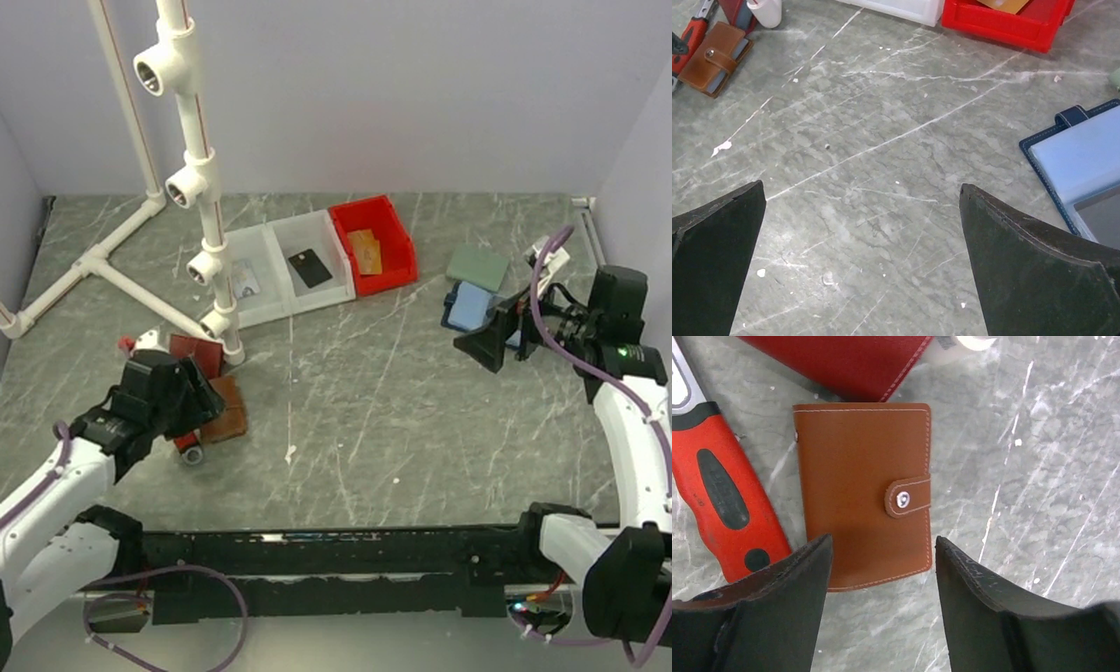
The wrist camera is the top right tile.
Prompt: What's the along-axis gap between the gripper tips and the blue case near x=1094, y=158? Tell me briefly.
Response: 10.9 centimeters.

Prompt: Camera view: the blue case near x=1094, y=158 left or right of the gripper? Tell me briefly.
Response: Right, no doubt.

